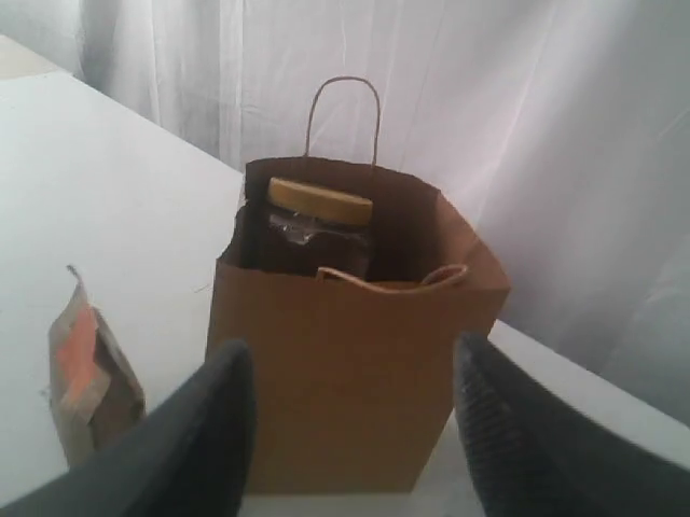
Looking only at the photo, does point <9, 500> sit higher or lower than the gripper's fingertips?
Lower
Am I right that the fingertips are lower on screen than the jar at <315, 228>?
Yes
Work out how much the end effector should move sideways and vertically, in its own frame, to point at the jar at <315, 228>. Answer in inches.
0.8 inches to the left, then 2.9 inches down
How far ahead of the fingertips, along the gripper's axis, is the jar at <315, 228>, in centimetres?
About 31.1 centimetres
